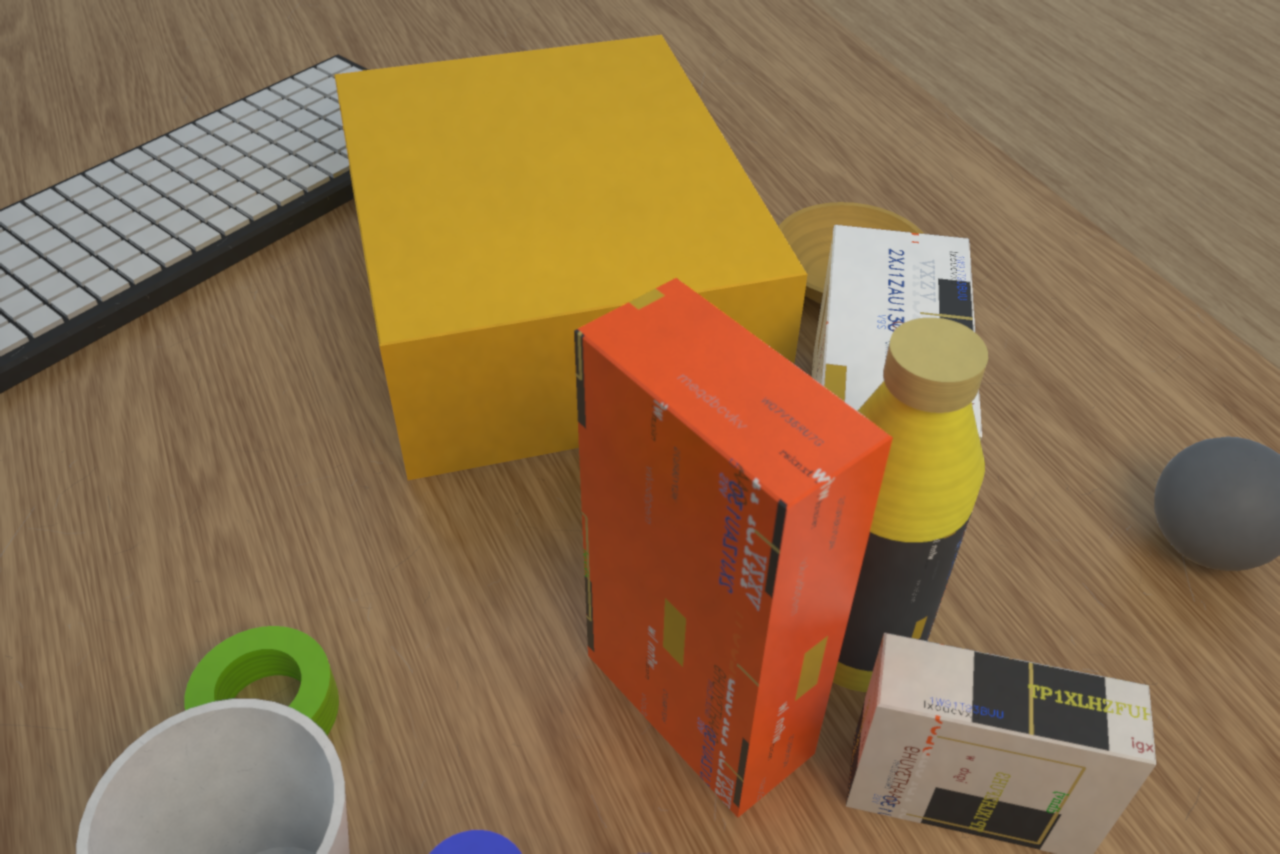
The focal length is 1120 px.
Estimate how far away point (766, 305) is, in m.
0.499
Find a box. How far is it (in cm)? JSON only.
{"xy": [718, 533], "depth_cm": 31.5}
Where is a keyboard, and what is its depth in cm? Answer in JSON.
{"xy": [167, 217], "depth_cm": 63.4}
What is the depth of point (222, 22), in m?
0.832
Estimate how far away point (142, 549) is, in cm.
48.7
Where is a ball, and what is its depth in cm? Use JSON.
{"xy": [1222, 503], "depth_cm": 45.0}
